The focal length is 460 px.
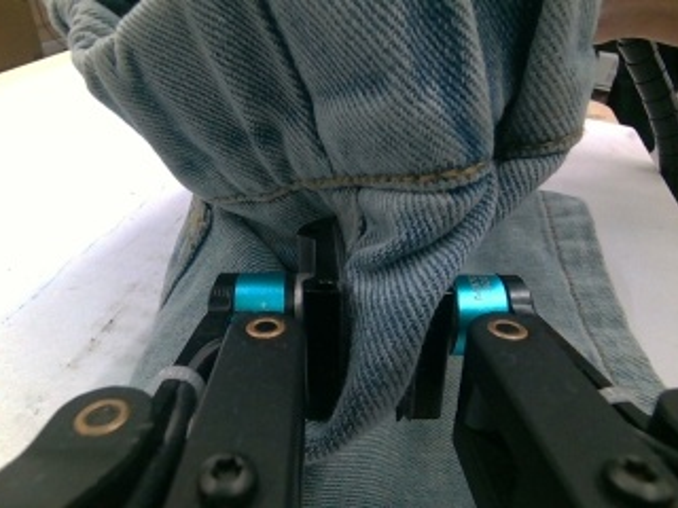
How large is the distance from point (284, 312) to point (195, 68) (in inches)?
1.95

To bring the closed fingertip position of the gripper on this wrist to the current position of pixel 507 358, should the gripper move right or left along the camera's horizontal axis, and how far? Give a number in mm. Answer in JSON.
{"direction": "right", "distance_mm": 21}

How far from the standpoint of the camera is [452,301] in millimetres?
88

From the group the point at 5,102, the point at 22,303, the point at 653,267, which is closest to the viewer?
the point at 22,303

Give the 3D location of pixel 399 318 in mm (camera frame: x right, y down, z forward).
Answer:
(11, 11, 82)

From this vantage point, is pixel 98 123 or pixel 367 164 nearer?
pixel 367 164

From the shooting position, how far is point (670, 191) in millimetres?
318

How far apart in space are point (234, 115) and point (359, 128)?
1.08 inches

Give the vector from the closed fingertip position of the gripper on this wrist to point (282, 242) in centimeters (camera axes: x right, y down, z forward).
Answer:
(-1.9, -1.0, 0.3)

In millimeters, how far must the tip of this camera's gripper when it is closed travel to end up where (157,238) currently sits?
148

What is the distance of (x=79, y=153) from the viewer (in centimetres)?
28.6

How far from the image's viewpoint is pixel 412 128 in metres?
0.075

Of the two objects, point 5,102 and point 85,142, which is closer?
point 85,142

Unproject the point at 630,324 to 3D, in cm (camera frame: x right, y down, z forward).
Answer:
(12.9, 3.2, 21.0)

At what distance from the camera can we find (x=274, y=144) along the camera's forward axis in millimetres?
90

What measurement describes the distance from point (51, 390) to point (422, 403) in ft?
0.441

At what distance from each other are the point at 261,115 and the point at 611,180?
31.1 cm

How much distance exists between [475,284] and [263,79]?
5.5 centimetres

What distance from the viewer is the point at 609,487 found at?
4.8 centimetres

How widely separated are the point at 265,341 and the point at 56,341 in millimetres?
140

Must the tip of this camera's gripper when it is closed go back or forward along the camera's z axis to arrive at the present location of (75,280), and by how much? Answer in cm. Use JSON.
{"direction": "forward", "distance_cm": 8.4}

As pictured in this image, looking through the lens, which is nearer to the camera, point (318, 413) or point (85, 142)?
point (318, 413)

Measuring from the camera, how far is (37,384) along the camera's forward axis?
0.513 feet

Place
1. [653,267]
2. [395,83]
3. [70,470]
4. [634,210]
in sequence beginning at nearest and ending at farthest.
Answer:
[70,470] < [395,83] < [653,267] < [634,210]

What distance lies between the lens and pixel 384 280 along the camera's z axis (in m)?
0.084

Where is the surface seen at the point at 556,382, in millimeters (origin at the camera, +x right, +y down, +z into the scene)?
(30, 17, 64)

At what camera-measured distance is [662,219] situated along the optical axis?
287 mm
